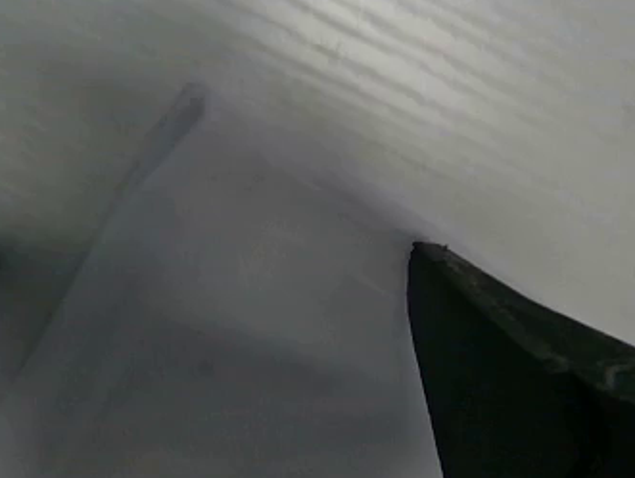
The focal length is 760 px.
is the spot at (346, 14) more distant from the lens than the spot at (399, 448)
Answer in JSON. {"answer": false}
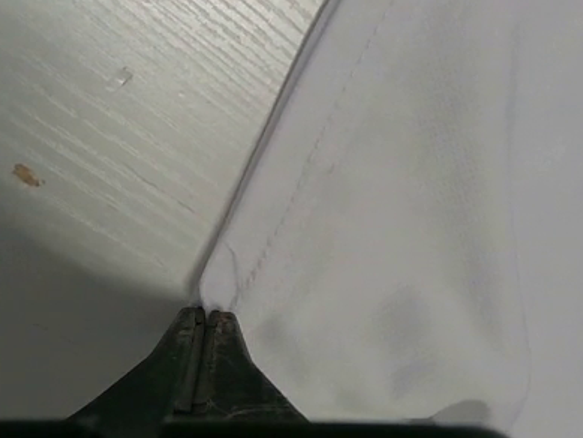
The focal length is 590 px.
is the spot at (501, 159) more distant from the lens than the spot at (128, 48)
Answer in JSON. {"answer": true}
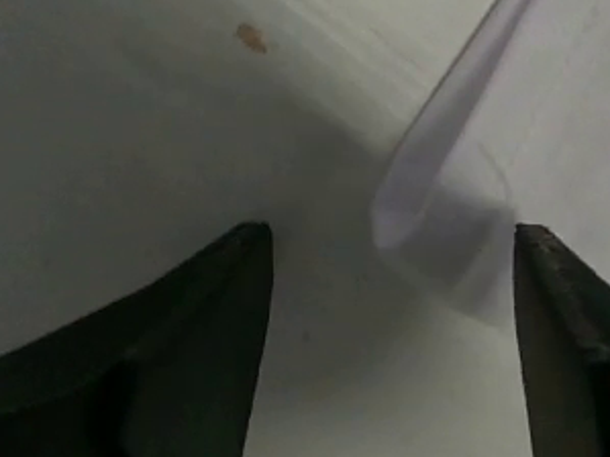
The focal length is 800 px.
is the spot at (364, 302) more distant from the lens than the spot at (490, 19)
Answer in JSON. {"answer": true}
